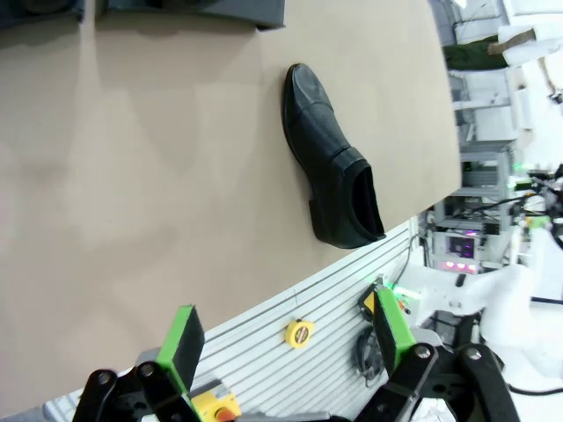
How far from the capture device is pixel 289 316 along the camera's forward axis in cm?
65.9

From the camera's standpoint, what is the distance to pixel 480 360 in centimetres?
8.3

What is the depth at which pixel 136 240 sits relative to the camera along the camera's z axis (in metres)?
0.321

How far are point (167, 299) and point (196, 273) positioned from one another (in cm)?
4.7

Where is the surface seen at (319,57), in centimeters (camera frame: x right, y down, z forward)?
(5.8, -25.8, 47.4)

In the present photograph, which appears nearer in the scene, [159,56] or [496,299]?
[159,56]

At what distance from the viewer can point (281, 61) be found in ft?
1.398

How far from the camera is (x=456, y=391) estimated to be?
0.279 ft

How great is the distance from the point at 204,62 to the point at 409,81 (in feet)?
1.669

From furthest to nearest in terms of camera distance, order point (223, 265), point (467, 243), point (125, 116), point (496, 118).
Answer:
point (496, 118) > point (467, 243) > point (223, 265) > point (125, 116)

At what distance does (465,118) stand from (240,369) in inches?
107.64

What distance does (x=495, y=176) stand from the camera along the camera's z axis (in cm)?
241.9

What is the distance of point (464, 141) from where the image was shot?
2.934 m

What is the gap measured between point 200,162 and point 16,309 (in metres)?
0.270

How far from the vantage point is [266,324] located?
62.0 centimetres

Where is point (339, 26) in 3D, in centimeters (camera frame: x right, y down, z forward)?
(9.8, -34.1, 50.0)

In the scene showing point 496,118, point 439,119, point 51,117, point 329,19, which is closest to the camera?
point 51,117

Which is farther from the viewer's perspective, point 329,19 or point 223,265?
point 329,19

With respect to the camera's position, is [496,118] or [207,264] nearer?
[207,264]

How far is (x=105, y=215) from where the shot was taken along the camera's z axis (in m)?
0.297

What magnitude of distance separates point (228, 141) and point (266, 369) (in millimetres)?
484

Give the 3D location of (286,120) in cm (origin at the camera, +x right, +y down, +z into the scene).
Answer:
(0.3, -13.3, 43.2)

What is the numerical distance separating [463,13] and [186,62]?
410.9cm
